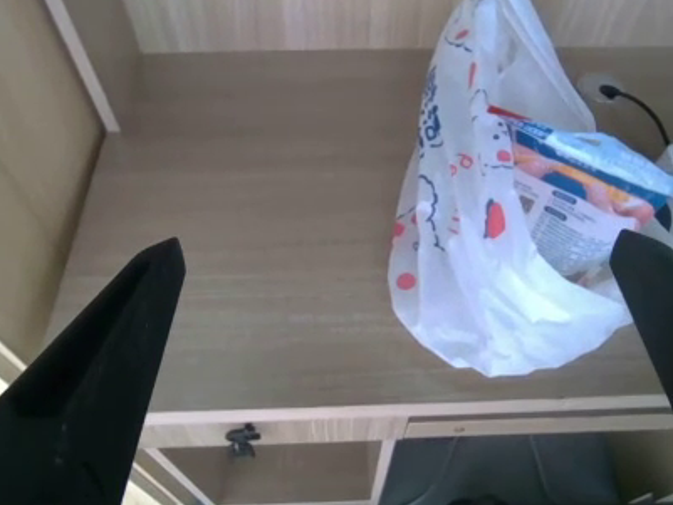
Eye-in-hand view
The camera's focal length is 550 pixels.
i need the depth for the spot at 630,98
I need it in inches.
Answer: Maybe 25.9 inches.
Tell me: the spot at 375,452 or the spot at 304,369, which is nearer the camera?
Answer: the spot at 304,369
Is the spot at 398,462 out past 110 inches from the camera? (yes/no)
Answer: No
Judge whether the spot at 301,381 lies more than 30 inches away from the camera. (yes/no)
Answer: No
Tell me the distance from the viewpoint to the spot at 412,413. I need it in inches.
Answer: The camera is 18.0 inches from the spot at 412,413.
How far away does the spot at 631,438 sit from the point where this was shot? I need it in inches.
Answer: Estimated at 40.7 inches.
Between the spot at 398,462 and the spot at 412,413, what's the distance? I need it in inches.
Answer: Roughly 28.2 inches.
